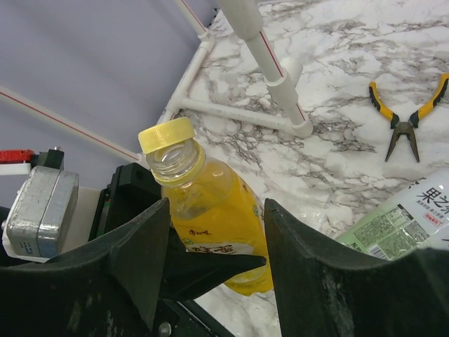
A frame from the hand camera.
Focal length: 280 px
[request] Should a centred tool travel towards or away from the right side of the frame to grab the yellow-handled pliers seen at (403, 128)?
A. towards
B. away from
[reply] A
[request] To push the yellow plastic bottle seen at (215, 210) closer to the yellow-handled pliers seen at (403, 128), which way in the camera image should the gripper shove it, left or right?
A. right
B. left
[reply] A
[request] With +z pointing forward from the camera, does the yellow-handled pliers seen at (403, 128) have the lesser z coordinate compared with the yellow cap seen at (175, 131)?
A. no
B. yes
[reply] A
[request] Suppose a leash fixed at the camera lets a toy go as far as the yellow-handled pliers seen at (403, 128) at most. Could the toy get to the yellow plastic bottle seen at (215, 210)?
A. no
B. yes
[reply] B
